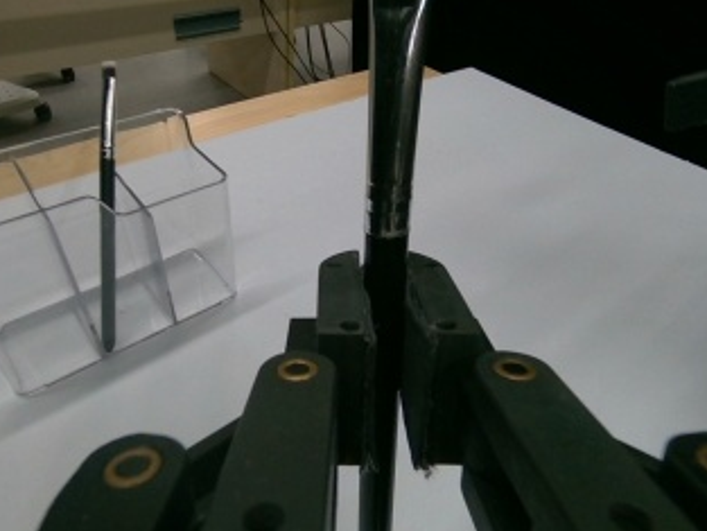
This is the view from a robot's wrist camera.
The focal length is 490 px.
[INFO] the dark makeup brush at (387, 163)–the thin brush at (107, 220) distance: 0.18 meters
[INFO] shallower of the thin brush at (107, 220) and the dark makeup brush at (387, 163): The dark makeup brush
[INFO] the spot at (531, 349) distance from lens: 0.29 meters
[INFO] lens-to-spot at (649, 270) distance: 0.36 meters
